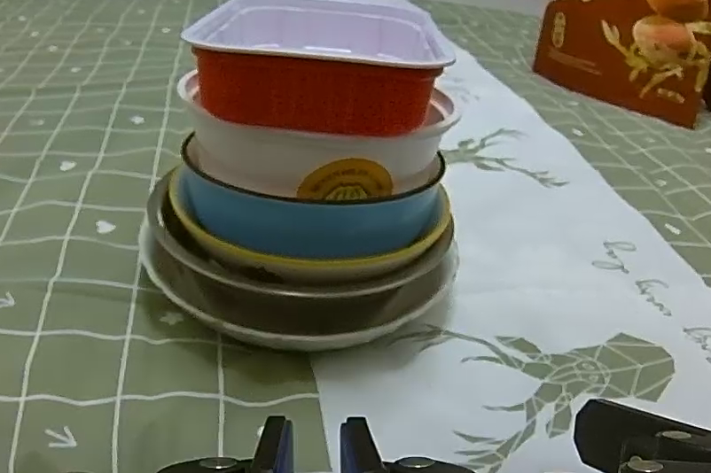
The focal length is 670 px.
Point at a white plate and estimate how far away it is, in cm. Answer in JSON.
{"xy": [295, 342], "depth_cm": 32.8}
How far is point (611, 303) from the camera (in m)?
0.40
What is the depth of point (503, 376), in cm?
34.4
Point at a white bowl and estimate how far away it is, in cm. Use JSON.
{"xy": [249, 150], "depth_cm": 29.7}
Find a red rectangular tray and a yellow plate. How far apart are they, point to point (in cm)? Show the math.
Red rectangular tray: at (312, 92), depth ≈ 27.6 cm
Yellow plate: at (312, 269), depth ≈ 31.7 cm
Offset in the image plane ≈ 7.5 cm
Depth offset = 31.7 - 27.6 = 4.1 cm
Total distance = √(offset in the image plane² + depth offset²) = √(7.5² + 4.1²) = 8.5 cm
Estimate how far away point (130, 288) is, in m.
0.38
